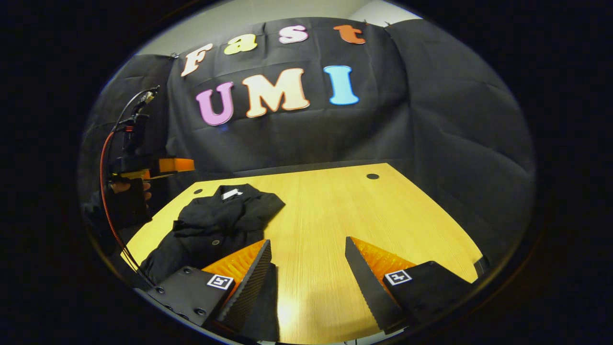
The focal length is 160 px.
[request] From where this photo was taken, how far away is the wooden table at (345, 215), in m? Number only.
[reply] 0.401
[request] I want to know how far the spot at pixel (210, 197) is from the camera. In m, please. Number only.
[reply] 0.591
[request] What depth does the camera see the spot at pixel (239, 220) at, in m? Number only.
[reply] 0.383
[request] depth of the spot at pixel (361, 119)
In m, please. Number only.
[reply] 0.789
